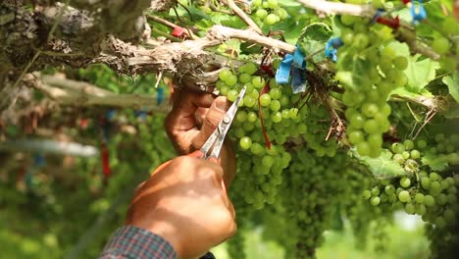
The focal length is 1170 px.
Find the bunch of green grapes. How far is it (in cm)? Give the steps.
Position in the image: (253, 131)
Opposite edges: (253, 64), (268, 202)
Apparent span = √((268 − 253)² + (202 − 64)²) = 139 px
Real span ≈ 19.0 cm
Distance from the camera = focal length × real span / apparent span = 1170 × 19.0 / 139 = 159.9 cm
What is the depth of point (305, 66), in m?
1.524
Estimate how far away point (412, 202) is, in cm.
162.0
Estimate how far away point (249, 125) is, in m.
1.590
